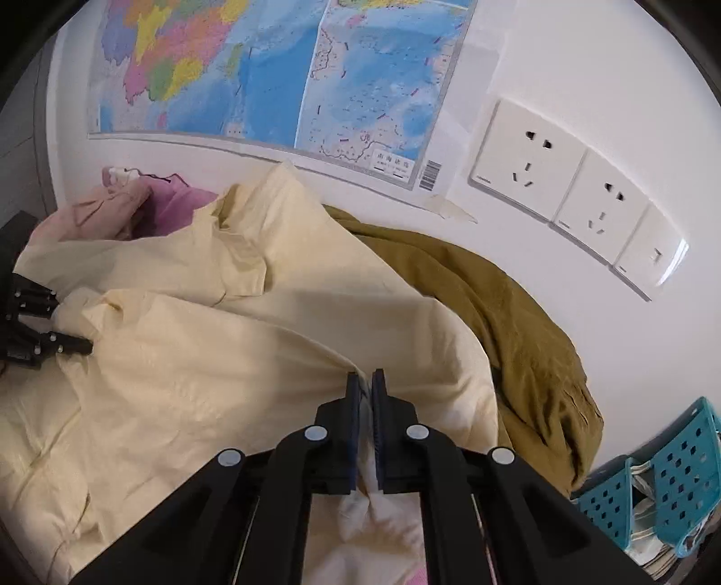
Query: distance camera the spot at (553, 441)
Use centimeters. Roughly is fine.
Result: The depth at the spot at (553, 441) is 17 cm.
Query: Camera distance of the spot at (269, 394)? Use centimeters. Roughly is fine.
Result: In camera coordinates, the spot at (269, 394) has a depth of 17 cm.
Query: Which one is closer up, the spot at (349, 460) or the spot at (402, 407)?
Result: Between the spot at (349, 460) and the spot at (402, 407), the one that comes first in depth is the spot at (349, 460).
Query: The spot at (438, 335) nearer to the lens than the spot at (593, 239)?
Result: Yes.
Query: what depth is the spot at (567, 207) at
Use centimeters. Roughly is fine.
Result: Judging by eye, the spot at (567, 207) is 19 cm from the camera.
